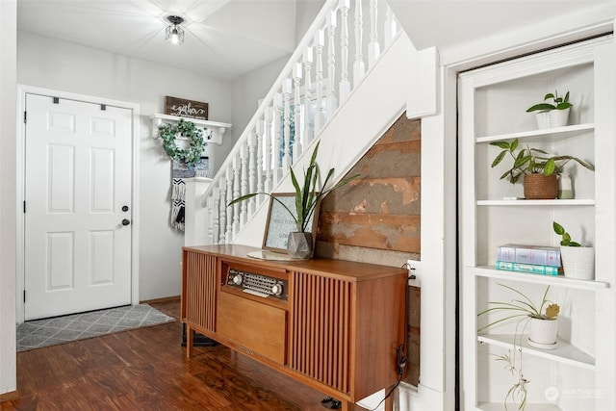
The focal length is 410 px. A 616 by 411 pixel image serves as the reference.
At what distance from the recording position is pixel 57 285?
12.5 feet

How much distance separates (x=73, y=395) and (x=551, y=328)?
8.01ft

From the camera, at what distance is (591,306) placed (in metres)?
1.60

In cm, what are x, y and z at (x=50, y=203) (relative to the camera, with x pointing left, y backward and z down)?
(239, -376, -2)

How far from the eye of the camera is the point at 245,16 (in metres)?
3.71

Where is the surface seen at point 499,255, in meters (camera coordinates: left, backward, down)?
(-0.83, -1.76, 0.22)

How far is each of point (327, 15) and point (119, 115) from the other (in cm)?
271

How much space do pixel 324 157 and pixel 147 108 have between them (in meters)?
2.74

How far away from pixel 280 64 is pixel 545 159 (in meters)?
3.08

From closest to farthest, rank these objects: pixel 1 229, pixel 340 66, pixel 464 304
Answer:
pixel 464 304 → pixel 1 229 → pixel 340 66

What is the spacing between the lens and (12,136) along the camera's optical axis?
231cm

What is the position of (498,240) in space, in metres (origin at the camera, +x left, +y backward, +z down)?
(-0.88, -1.87, 0.16)

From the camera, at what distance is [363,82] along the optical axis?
218 cm

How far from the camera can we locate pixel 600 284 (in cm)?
146

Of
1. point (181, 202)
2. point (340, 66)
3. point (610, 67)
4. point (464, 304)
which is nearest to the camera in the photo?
point (610, 67)

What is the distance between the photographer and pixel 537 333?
65.5 inches

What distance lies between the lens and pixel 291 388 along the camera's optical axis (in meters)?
2.37

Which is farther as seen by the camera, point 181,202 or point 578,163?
point 181,202

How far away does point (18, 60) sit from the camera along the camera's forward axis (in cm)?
361

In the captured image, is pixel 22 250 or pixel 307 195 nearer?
pixel 307 195

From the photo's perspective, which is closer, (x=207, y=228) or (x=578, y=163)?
(x=578, y=163)

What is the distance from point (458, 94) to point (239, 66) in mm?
3127

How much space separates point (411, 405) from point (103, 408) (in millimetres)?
1574
